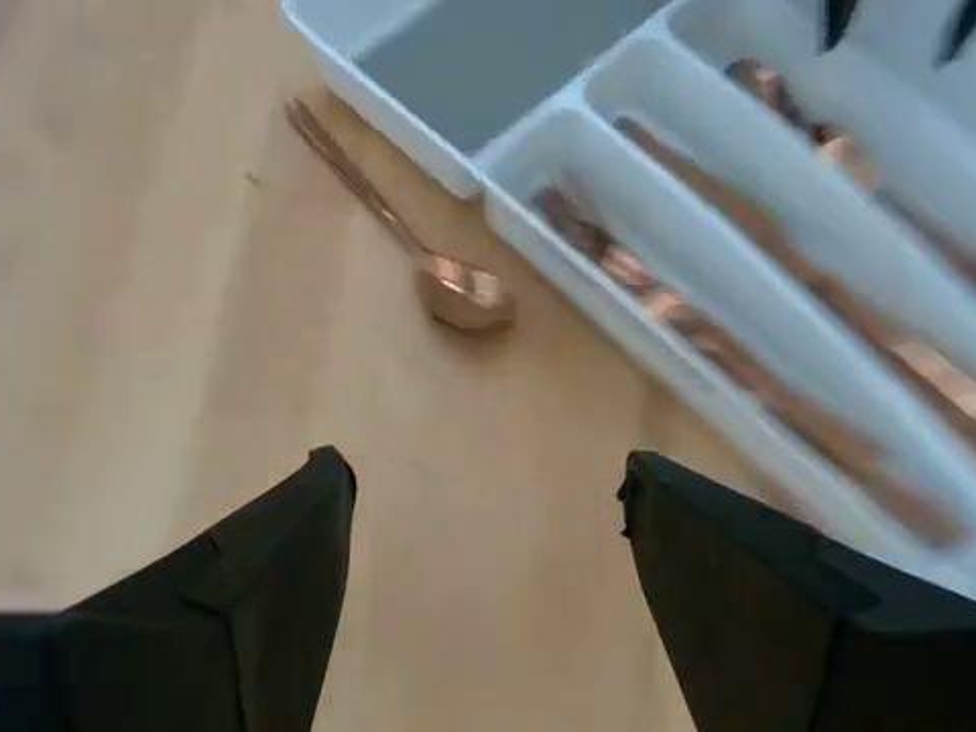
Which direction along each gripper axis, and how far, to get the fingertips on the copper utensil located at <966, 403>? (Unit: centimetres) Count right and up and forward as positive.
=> [+21.3, -5.1, +15.8]
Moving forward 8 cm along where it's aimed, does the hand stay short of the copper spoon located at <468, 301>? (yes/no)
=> Yes.
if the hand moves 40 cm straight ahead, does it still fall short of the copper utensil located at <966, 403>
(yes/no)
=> No.
